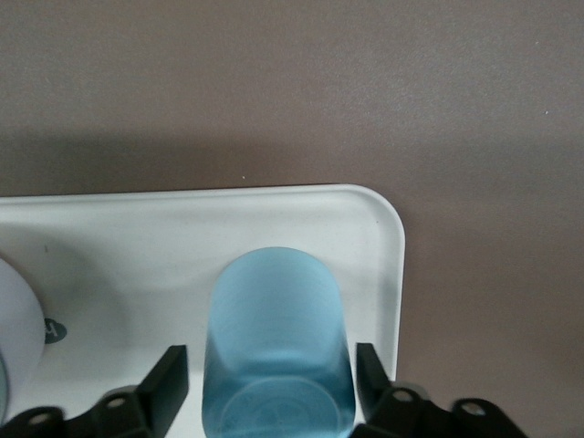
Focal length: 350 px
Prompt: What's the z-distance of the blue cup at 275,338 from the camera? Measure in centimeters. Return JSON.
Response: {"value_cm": 13.2}

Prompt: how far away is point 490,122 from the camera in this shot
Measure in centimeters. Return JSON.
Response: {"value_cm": 18.7}

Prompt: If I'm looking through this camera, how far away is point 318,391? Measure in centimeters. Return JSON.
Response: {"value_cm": 12.4}

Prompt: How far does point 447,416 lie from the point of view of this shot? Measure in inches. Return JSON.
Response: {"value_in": 4.2}

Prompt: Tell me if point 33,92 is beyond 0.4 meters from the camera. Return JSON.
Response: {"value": false}

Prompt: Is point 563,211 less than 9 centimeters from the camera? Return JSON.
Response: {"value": false}

